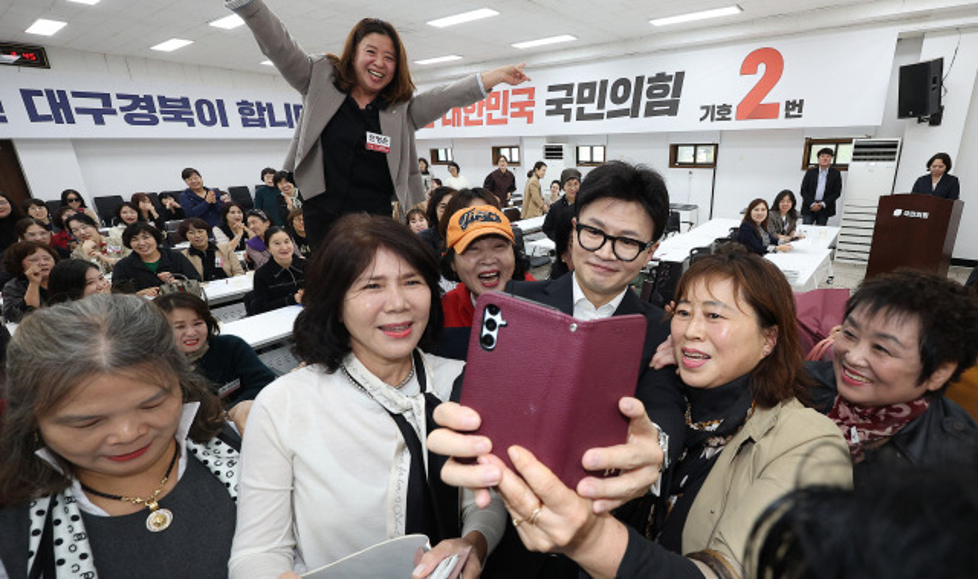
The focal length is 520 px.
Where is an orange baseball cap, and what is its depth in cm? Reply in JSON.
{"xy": [477, 226], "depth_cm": 124.5}
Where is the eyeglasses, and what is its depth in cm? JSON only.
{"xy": [616, 242], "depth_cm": 92.6}
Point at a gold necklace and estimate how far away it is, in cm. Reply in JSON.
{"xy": [150, 501], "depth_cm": 78.3}
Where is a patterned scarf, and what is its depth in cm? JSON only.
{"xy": [873, 422], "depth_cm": 99.7}
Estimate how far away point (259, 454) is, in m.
0.765
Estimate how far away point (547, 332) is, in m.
0.508
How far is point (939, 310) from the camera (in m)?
0.912
